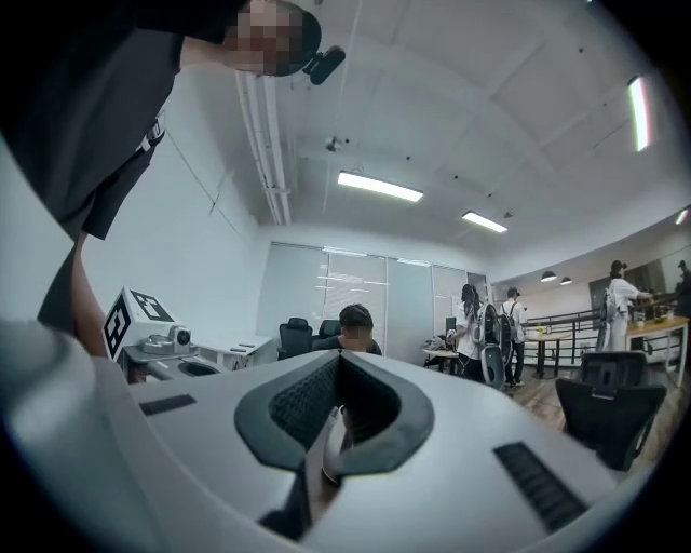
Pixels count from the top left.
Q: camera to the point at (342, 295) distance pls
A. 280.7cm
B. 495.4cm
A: A.
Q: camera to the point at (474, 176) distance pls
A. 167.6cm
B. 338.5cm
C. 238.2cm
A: C.
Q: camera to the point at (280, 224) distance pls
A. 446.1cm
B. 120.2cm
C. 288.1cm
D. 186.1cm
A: C.
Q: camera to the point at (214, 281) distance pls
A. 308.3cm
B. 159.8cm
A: B.
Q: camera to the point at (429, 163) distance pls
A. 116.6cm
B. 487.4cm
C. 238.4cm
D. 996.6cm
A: C.
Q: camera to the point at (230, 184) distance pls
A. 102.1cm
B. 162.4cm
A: B.
